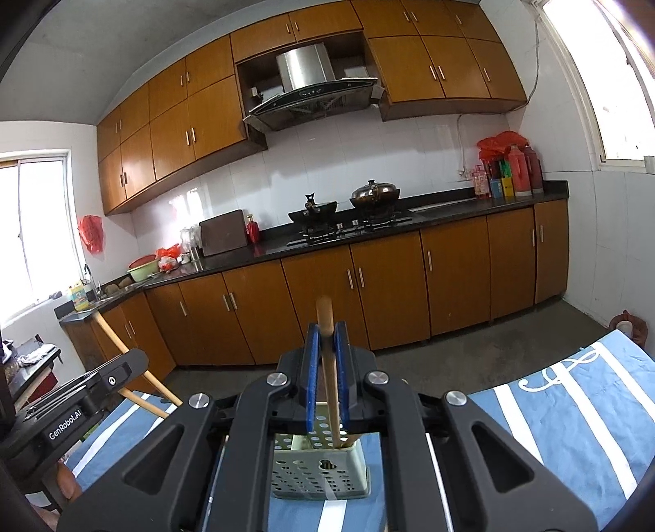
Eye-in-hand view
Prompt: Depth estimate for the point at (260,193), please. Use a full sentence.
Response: Judging by eye, the point at (260,193) is 1.84 m from the camera.

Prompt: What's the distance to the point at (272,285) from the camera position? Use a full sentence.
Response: Looking through the camera, the point at (272,285) is about 1.40 m away.

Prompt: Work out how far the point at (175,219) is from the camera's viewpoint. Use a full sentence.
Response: The point at (175,219) appears at a camera distance of 1.98 m.

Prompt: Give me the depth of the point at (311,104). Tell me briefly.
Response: The depth at the point at (311,104) is 1.36 m.

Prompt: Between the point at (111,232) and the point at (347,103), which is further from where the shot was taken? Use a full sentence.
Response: Comparing the point at (347,103) with the point at (111,232), the object at greater depth is the point at (111,232).

